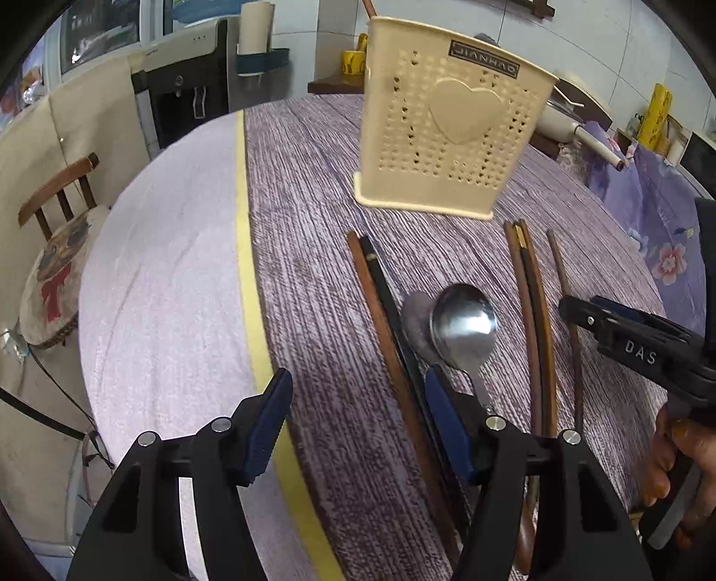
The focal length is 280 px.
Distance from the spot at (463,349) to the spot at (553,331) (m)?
Approximately 0.092 m.
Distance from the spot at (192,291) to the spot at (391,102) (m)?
Approximately 0.179 m.
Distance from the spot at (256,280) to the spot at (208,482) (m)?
Approximately 0.132 m.
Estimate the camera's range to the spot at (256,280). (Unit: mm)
Approximately 163 mm.
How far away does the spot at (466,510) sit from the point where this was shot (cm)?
Approximately 9.5 cm.
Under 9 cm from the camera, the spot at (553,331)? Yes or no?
No.
